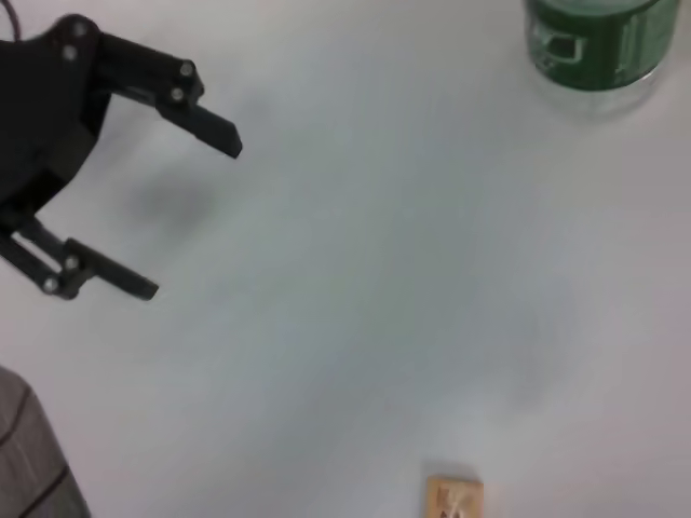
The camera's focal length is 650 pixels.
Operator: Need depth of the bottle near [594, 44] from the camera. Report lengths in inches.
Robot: Maybe 9.5 in.
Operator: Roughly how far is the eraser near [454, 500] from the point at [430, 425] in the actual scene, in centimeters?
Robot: Approximately 3.2 cm.
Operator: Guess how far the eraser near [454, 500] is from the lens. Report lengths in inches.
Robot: Roughly 10.8 in.
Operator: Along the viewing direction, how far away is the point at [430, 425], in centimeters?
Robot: It's about 28.8 cm away.
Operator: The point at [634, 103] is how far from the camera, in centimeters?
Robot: 30.1 cm, roughly.
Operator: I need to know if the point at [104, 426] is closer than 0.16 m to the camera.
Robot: No.
